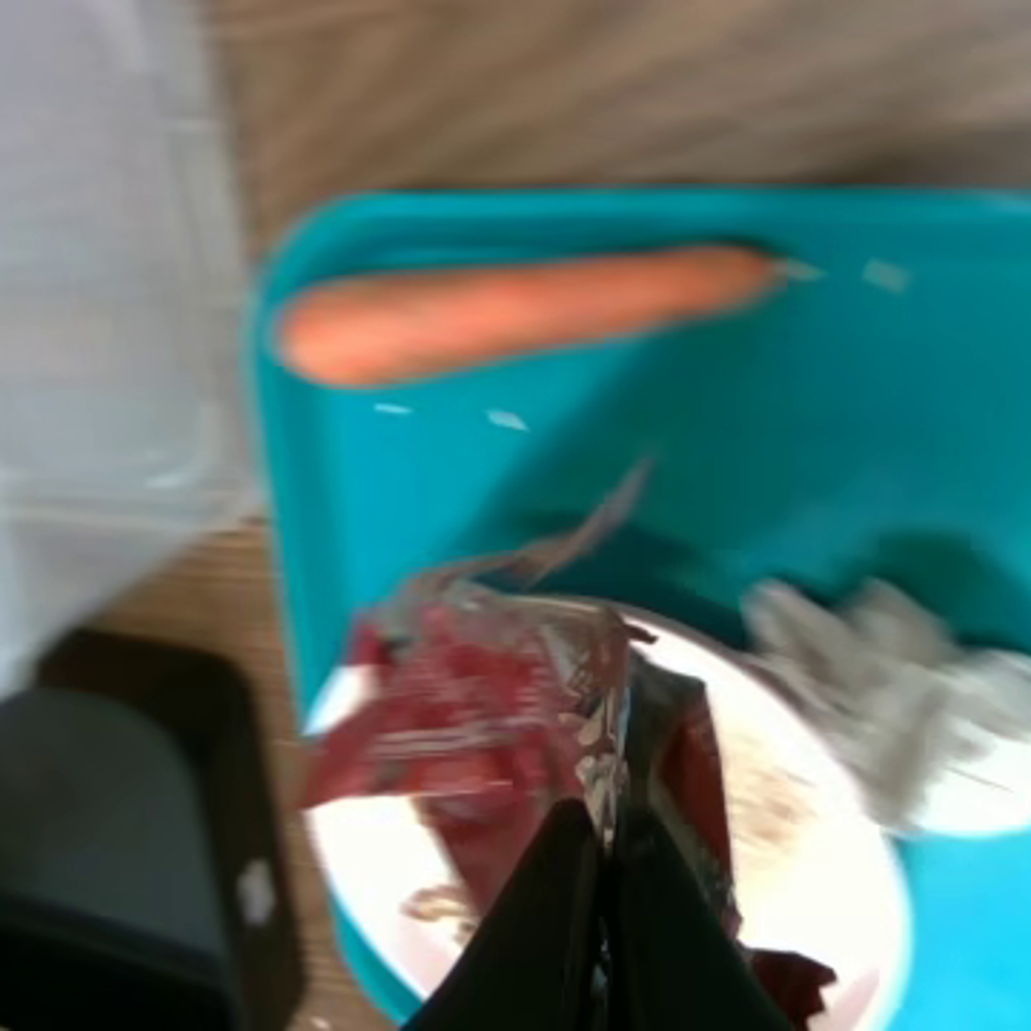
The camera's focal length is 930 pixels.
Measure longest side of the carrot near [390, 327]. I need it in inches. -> I'd guess 4.9 in.
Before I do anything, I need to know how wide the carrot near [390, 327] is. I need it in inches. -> Roughly 0.8 in.
